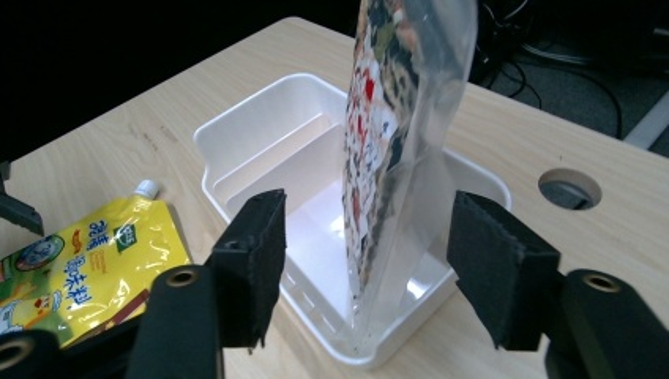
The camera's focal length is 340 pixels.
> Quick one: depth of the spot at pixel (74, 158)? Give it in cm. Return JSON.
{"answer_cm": 46.3}
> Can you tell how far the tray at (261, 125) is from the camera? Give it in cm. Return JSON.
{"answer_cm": 33.4}
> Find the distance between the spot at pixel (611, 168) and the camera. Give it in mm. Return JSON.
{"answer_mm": 318}
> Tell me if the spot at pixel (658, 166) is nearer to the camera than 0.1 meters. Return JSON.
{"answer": false}
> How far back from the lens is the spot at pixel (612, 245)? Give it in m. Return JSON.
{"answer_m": 0.271}
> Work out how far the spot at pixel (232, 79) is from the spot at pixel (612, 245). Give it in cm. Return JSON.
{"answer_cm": 50.4}
